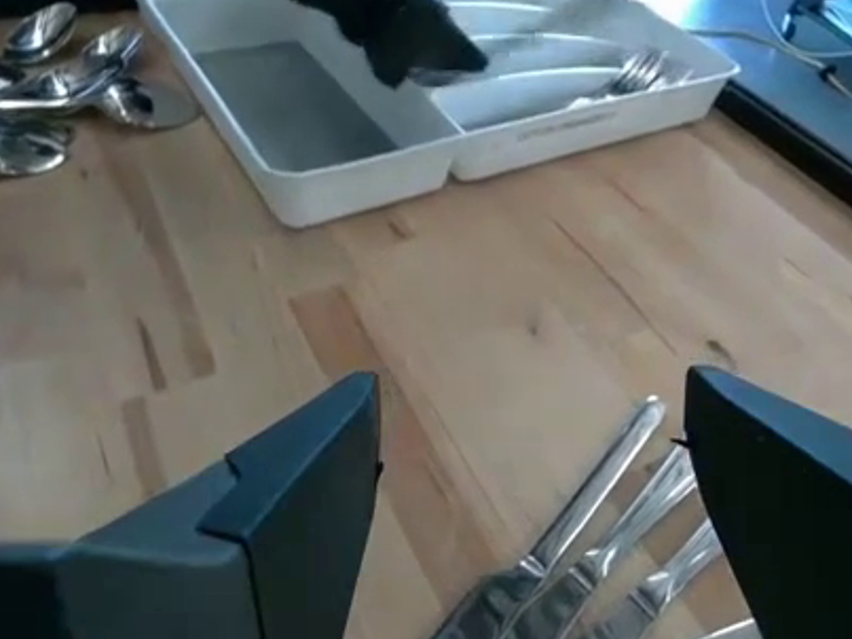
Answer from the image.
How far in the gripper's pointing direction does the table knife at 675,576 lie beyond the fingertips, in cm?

12.2

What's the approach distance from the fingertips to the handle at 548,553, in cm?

12.5

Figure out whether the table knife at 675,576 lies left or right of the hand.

right

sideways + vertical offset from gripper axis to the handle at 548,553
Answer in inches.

right by 0.7, down by 5.6

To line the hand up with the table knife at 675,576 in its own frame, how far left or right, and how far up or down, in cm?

right by 7.0, down by 15.3

